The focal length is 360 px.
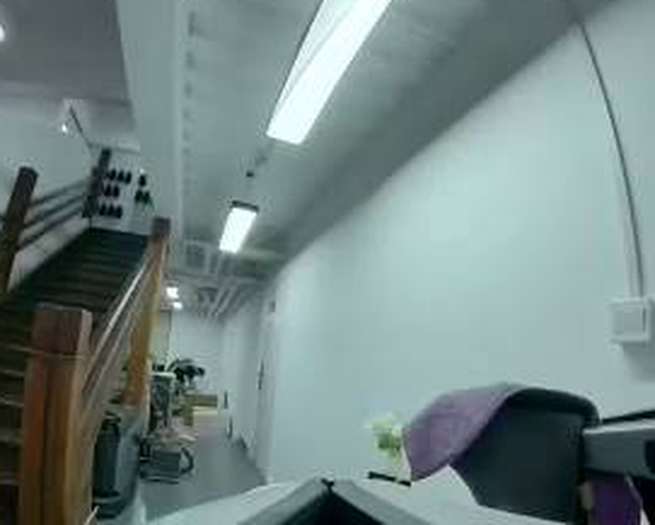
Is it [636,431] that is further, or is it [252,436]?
[252,436]

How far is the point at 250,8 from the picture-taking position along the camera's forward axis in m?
1.400

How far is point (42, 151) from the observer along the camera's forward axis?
10.287 feet

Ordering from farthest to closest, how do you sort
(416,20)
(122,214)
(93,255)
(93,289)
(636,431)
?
(122,214)
(93,255)
(93,289)
(416,20)
(636,431)

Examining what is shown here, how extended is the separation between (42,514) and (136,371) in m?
2.075

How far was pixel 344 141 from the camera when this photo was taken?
7.541 feet

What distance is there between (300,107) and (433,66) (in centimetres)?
68.5

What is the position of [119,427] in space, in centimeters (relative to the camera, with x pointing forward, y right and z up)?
(204.5, -137.4, -105.7)

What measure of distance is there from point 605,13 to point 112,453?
10.330 ft

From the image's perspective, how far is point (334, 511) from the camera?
0.090 meters

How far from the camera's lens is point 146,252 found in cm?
278.7

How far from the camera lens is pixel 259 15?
1441 mm

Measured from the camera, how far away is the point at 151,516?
2017 millimetres

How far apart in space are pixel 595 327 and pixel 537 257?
264 mm

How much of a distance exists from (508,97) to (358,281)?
3.897ft

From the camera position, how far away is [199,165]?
270.3cm

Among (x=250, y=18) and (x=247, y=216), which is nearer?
(x=250, y=18)

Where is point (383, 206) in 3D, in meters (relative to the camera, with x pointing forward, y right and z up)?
(1.904, 0.291, 0.295)

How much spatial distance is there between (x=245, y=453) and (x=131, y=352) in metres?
2.058

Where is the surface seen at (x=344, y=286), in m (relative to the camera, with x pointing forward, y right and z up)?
(2.201, 0.103, -0.145)

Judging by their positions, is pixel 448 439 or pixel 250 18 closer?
pixel 448 439

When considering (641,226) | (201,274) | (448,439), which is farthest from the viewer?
(201,274)

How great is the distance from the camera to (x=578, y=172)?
835 mm
